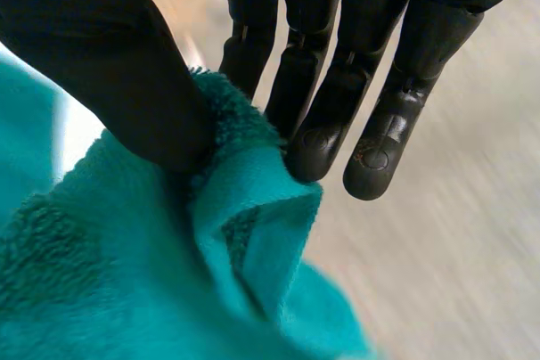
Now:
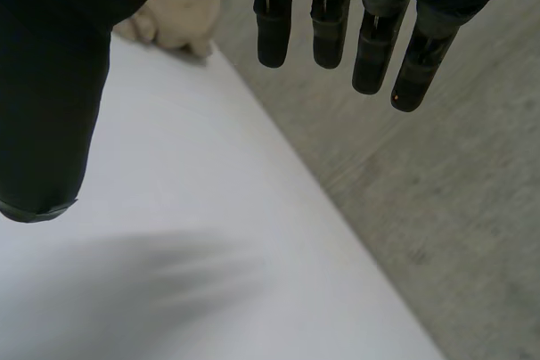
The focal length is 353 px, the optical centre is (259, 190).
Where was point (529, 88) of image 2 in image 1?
[453, 173]
